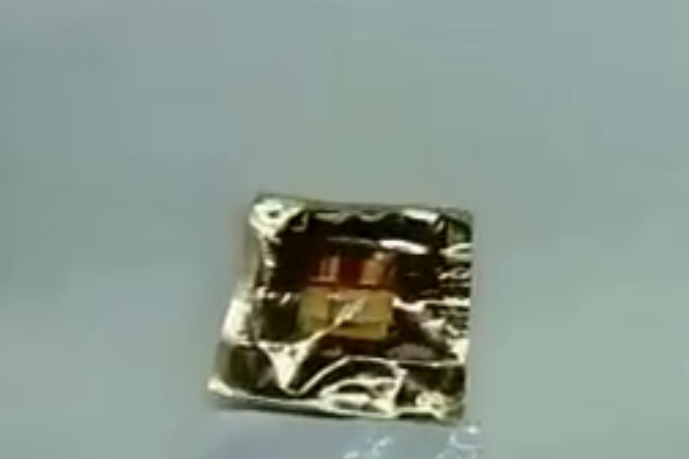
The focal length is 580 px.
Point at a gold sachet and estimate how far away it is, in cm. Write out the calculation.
Pixel: (351, 304)
Opposite edges: (233, 300), (468, 316)
Apparent size = sqrt((468 - 233)^2 + (316 - 300)^2) = 236 px
Actual size ≈ 6.3 cm
Depth = focal length * actual size / apparent size = 580 * 6.3 / 236 = 15.5 cm
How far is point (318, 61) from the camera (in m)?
0.20
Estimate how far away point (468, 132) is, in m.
0.18
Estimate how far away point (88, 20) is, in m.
0.21
